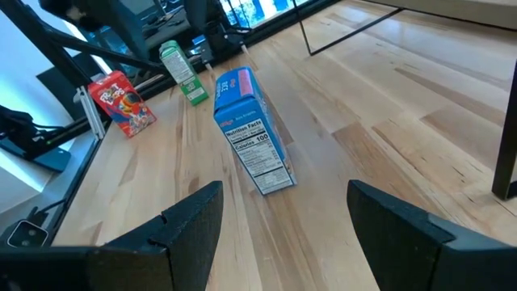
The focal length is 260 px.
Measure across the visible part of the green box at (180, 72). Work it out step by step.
Actual span ≈ 4.3 cm
Edge pixels: (174, 77), (191, 66)
Apparent span = √((191 - 174)² + (77 - 66)²) = 20 px
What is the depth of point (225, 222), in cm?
29.9
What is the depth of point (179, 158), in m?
0.44
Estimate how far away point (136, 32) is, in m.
0.24
